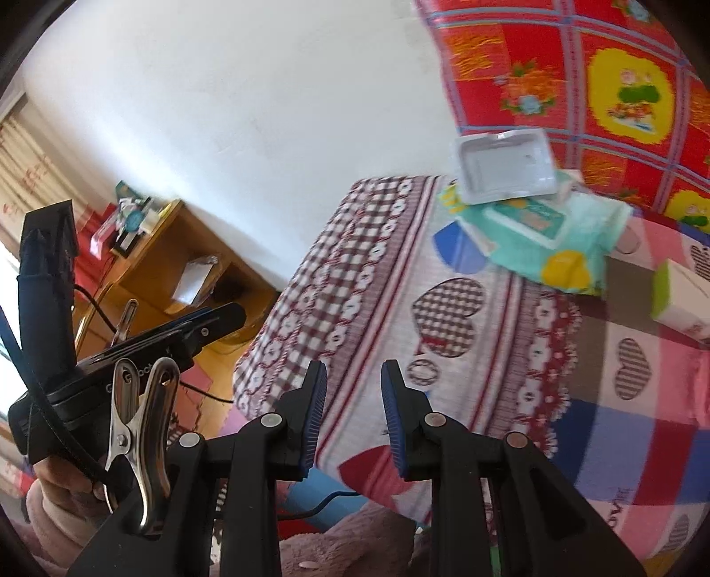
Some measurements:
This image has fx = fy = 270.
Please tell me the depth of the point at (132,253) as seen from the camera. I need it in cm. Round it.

92

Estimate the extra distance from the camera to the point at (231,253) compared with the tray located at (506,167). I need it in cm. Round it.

88

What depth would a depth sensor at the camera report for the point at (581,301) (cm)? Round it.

20

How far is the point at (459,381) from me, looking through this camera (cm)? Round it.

22

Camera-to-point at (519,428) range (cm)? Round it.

18

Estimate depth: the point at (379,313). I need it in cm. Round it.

29

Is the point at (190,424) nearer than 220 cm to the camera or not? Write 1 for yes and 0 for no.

1

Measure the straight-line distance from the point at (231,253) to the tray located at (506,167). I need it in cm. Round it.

114

